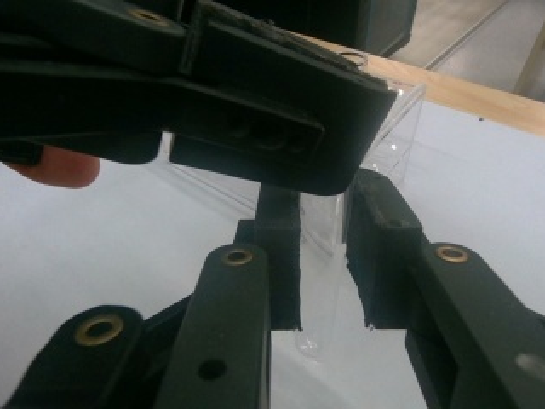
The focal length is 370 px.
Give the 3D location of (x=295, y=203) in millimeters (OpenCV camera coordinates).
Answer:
(6, 0, 89)

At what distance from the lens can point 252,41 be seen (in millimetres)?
74

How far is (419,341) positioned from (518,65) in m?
2.226

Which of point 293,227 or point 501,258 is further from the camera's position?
point 501,258

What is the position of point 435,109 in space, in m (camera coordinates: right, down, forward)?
(0.142, -0.083, 0.314)

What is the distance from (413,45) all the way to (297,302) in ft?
7.355

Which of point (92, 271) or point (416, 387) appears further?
point (92, 271)

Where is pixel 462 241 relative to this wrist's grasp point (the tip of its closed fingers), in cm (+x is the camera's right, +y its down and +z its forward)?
(9.8, 1.5, 10.3)

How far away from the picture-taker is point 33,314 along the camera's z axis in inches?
7.80

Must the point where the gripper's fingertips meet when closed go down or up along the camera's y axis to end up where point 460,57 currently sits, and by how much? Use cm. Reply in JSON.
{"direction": "up", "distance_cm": 78.3}

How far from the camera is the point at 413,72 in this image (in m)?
0.406

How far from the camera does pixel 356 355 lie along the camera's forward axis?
173 mm

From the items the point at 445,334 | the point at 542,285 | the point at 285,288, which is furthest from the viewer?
the point at 542,285

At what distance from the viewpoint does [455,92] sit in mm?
371

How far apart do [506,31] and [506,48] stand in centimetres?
25.4

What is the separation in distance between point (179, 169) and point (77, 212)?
7.2 cm

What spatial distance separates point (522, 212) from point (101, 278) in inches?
10.19

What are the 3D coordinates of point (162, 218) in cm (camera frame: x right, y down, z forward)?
(-7.0, 0.9, 24.1)

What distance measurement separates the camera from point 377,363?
0.169 metres

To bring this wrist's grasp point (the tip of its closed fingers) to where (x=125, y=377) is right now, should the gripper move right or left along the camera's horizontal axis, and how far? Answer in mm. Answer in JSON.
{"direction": "left", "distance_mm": 37}

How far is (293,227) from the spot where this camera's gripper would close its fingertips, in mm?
35

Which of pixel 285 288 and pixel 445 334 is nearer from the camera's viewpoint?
pixel 445 334

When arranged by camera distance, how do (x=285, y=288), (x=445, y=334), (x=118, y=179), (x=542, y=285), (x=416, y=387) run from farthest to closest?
(x=118, y=179), (x=542, y=285), (x=416, y=387), (x=285, y=288), (x=445, y=334)

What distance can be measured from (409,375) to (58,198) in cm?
24.2

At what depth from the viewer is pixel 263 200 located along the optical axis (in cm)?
9.0

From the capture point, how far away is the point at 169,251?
8.77 inches

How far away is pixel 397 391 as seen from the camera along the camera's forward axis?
6.33 inches
